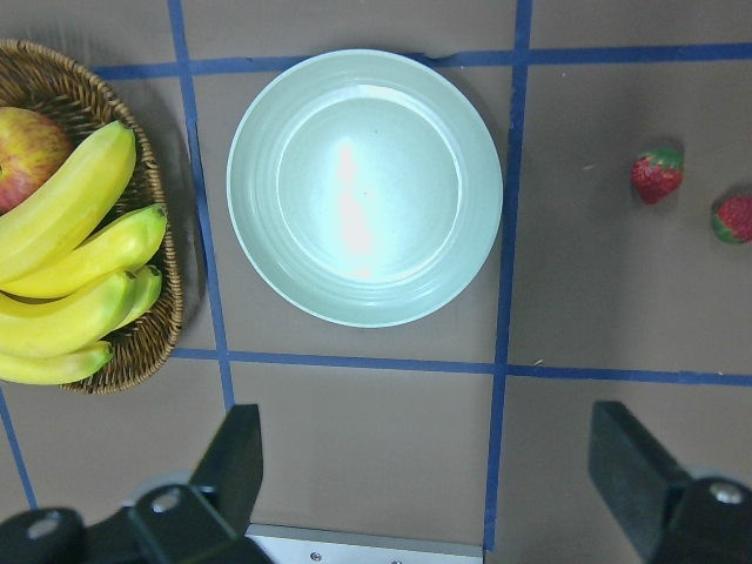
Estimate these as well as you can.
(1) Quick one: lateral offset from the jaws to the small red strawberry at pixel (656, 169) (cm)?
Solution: For the fingers to line up with the small red strawberry at pixel (656, 169), the hand should shift 15.7 cm right.
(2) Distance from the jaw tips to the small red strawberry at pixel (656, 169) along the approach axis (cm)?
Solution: The remaining forward travel before the fingers are even with the small red strawberry at pixel (656, 169) is 21.4 cm.
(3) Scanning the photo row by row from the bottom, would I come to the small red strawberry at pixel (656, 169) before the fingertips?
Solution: No.
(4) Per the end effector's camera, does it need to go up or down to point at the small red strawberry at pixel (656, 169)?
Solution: To be aimed dead at the small red strawberry at pixel (656, 169), I should move in my camera view up.
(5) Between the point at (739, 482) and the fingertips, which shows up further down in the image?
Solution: In the image, the point at (739, 482) appears further down.
